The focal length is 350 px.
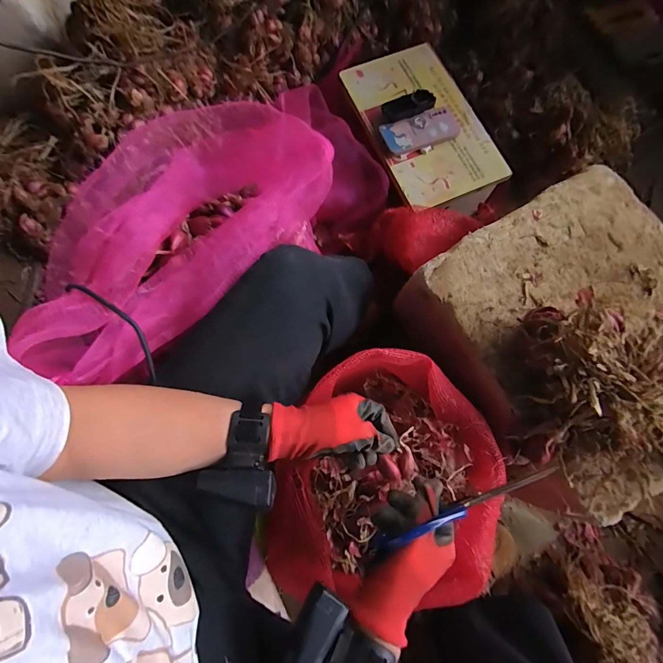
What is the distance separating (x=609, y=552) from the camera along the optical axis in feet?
2.37

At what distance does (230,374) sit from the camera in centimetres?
36.1

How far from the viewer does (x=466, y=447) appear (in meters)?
0.48

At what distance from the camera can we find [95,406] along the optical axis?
30.5 cm

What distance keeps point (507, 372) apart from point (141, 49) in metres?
0.97

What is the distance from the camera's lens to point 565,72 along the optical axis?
91.2cm

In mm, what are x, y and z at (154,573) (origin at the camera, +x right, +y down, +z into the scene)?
(-132, 180, 261)

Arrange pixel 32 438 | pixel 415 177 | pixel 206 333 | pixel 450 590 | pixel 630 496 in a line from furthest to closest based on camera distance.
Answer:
pixel 415 177, pixel 630 496, pixel 450 590, pixel 206 333, pixel 32 438

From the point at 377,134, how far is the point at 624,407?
67.1cm

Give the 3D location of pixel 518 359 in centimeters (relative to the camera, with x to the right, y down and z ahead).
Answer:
(26.7, 3.9, 50.0)

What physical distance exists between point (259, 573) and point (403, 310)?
1.565ft

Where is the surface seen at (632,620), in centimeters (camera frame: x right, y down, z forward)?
(51.3, 49.3, 59.8)

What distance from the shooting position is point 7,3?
2.438 ft

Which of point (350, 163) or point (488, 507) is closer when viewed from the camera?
point (488, 507)

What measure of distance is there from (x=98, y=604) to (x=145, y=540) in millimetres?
54

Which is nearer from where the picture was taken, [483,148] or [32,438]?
[32,438]

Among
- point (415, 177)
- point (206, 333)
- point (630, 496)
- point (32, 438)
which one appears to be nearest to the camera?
point (32, 438)

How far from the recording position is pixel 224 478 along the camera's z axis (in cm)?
32.5

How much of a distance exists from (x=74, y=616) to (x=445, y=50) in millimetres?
1283

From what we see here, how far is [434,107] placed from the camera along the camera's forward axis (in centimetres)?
75.3

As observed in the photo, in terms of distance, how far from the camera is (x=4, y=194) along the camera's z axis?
74.3 centimetres

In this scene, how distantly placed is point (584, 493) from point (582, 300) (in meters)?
0.27

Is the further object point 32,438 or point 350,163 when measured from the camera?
point 350,163
